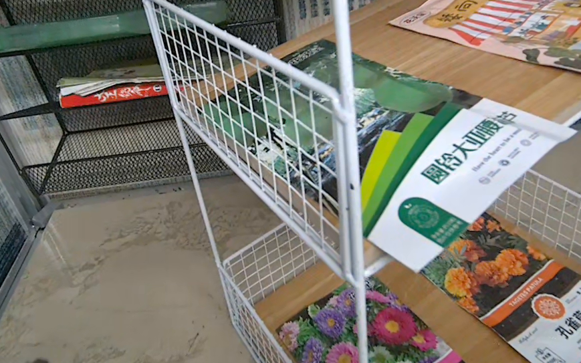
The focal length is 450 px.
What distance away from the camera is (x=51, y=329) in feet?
1.624

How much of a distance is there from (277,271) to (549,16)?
34.1cm

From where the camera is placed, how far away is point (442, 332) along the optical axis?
42.1 cm

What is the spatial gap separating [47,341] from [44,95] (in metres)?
0.299

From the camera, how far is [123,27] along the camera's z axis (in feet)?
1.289

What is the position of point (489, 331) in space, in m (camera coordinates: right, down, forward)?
(0.170, 0.119, 0.418)

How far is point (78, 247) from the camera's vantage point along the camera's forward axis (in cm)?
59.0

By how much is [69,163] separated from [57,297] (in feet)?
0.648

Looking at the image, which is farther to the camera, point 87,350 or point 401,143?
point 87,350

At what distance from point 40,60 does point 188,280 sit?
0.328 m

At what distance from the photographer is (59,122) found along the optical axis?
2.042ft

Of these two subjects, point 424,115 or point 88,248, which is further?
point 88,248

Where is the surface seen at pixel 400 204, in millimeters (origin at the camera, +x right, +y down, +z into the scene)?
(46, 8, 199)

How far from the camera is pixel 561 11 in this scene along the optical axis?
0.309 metres

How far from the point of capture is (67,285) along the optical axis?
542 millimetres

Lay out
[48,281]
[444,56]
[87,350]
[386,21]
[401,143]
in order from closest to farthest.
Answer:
[401,143]
[444,56]
[386,21]
[87,350]
[48,281]

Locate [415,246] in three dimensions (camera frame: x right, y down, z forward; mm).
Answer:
(48, 23, 185)

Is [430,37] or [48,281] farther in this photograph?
[48,281]

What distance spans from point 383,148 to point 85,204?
0.566 meters

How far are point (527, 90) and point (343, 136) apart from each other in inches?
5.69

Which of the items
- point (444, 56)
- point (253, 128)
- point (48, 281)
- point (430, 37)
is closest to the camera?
point (253, 128)

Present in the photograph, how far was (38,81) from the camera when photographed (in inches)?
22.30

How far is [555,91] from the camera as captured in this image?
0.795 feet
